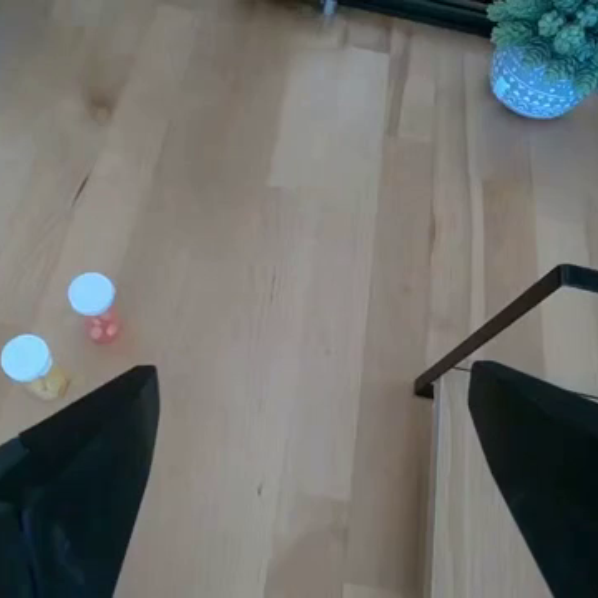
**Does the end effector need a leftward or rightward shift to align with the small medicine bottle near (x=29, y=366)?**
For the small medicine bottle near (x=29, y=366), it's left.

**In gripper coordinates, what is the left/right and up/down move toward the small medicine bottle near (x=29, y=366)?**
It's 146 mm to the left and 87 mm down.

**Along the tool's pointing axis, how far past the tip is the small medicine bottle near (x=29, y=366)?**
The small medicine bottle near (x=29, y=366): 174 mm.

